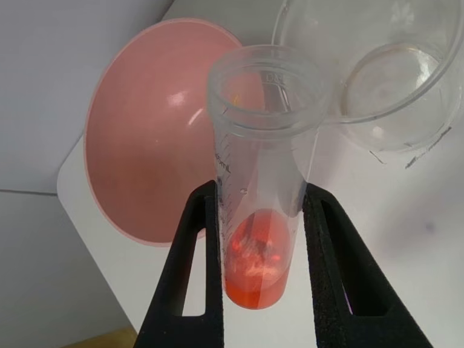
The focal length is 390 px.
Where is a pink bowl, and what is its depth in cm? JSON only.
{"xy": [150, 129], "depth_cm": 31.9}
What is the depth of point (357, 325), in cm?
7.6
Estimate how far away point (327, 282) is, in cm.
9.0
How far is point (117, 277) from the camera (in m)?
0.377
